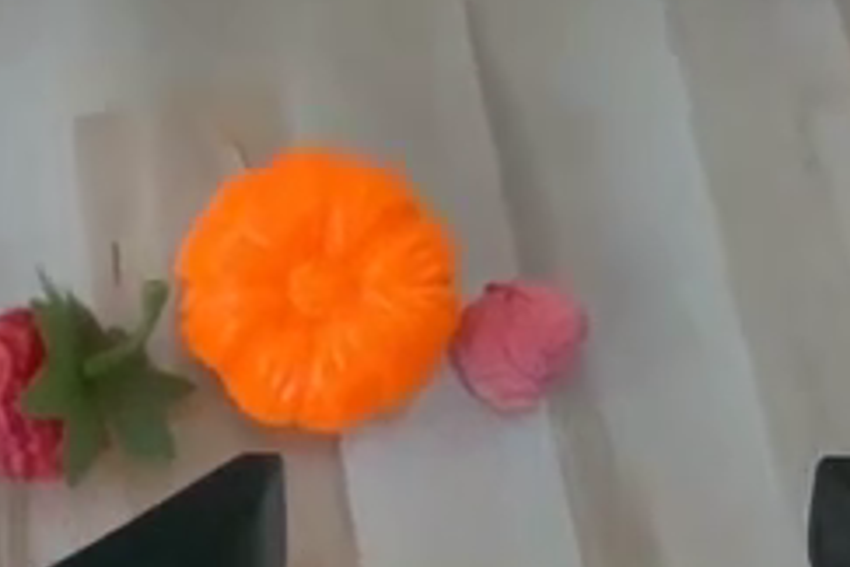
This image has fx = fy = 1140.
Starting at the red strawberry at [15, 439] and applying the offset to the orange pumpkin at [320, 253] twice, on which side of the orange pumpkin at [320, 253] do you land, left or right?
Right
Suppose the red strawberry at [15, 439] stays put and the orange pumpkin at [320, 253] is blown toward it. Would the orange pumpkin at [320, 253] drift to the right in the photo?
No
